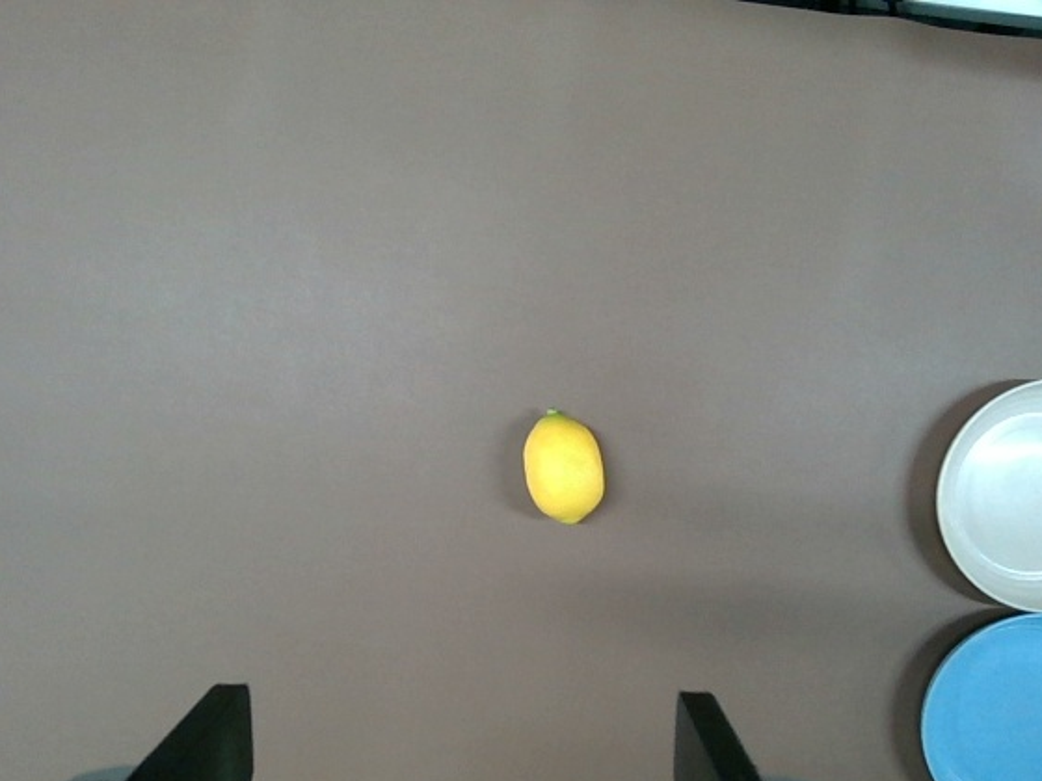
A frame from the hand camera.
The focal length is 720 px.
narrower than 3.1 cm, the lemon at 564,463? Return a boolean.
False

